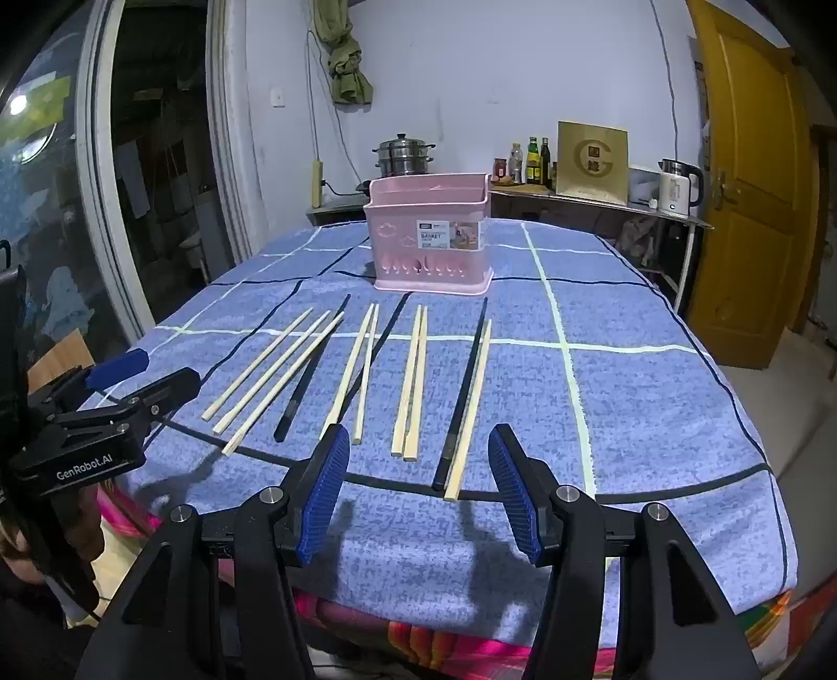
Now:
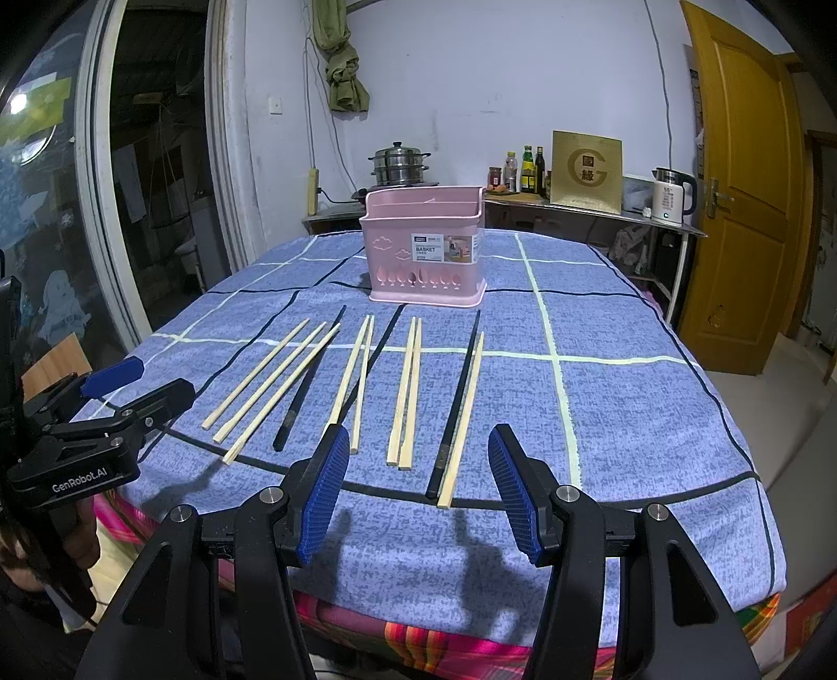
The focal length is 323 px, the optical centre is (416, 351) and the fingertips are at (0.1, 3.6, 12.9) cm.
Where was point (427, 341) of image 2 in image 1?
[433, 329]
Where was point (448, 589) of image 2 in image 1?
[455, 588]
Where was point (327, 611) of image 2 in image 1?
[327, 609]
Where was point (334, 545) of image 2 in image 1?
[334, 540]
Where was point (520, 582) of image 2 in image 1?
[533, 581]
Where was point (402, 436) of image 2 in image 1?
[407, 425]
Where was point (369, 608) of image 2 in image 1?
[371, 607]
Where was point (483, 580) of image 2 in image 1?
[492, 578]
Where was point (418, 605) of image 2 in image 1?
[423, 604]
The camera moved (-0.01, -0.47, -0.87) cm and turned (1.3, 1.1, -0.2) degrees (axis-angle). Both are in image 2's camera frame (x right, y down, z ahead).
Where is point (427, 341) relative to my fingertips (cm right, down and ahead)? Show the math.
Same point in image 1: (433, 329)
Lens distortion: small
Without the rotation = (433, 329) rotated by (-1.3, -1.1, 0.2) degrees = (427, 336)
Disparity in y = 336 - 341 = -5 px, too small to triangulate
Depth by eye: about 32.4 cm
Right of the camera = (x - centre x) * depth / focal length = (427 - 416) * 32.4 / 323 = 1.1 cm
Down from the camera = (y - centre y) * depth / focal length = (341 - 351) * 32.4 / 323 = -1.0 cm
Offset = (right, down, depth) - fingertips = (1.1, -1.0, 32.4) - (0.1, 3.6, 12.9) = (1.0, -4.6, 19.5) cm
Between the fingers? no
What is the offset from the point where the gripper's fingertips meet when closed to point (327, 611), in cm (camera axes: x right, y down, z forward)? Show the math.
Same point in image 1: (327, 609)
Lens distortion: too large to triangulate
Depth by eye: about 11.6 cm
Right of the camera: about -4.4 cm
Down from the camera: about 12.9 cm
Offset = (right, down, depth) - fingertips = (-4.4, 12.9, 11.6) - (0.1, 3.6, 12.9) = (-4.5, 9.3, -1.3) cm
Between the fingers? no
